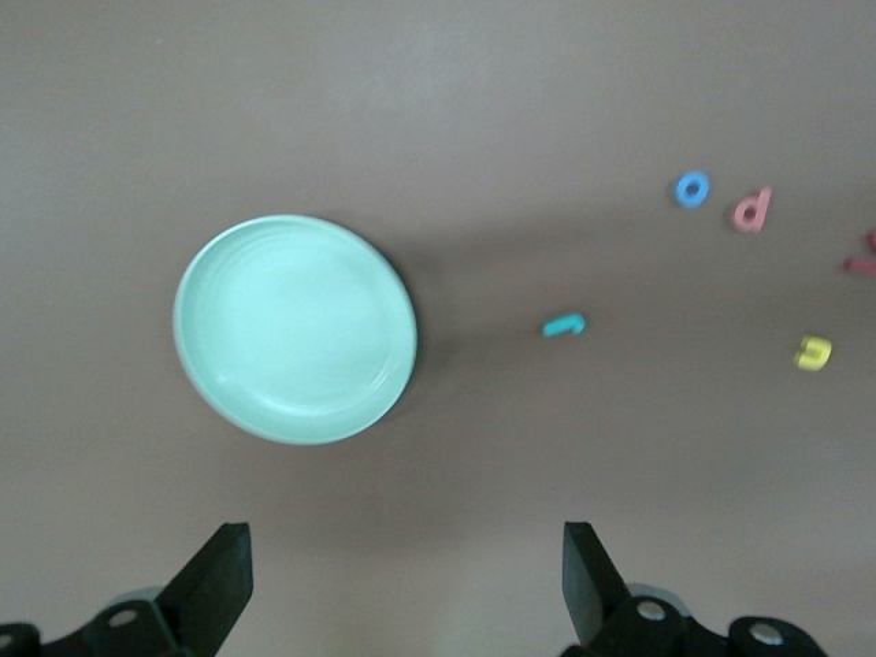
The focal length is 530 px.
[INFO] lateral correction for the green plate at pixel (296, 325): 114 mm left
[INFO] Wrist image vertical direction from the gripper's centerline for the green plate at pixel (296, 325): up
[INFO] gripper advance needed to reach the green plate at pixel (296, 325): 293 mm
